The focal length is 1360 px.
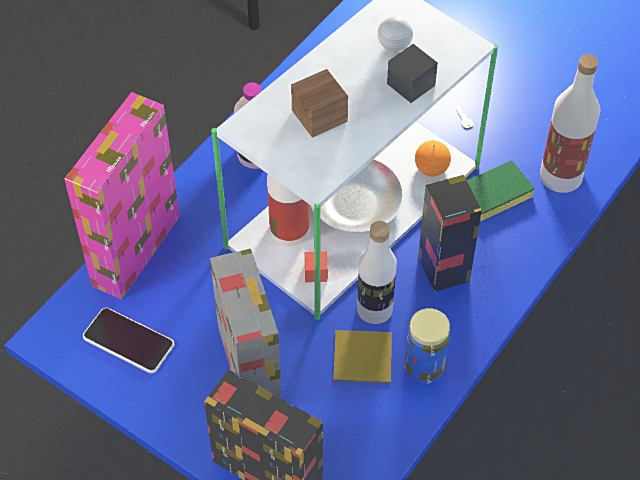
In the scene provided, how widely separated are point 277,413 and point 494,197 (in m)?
0.648

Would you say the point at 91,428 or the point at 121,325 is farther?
the point at 91,428

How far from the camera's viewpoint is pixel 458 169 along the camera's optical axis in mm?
2411

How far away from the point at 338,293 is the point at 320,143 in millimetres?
315

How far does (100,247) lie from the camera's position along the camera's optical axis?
7.079 ft

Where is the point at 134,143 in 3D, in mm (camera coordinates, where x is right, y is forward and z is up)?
(-283, 2077, 147)

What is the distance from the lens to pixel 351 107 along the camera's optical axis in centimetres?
209.6

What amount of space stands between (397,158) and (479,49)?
1.069ft

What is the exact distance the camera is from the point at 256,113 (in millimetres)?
2089

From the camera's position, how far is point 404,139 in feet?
8.037

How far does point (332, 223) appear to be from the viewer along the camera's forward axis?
2.323 m

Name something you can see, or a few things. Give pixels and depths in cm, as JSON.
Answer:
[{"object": "box", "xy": [262, 433], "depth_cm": 190.9}]

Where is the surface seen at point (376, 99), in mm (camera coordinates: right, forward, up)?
(87, 2105, 218)

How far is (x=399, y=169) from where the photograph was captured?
2.411 meters

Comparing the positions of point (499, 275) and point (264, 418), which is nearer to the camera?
point (264, 418)

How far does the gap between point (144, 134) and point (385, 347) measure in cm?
51.9

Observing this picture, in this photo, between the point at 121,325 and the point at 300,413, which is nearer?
the point at 300,413

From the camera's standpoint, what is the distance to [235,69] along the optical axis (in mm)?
3481
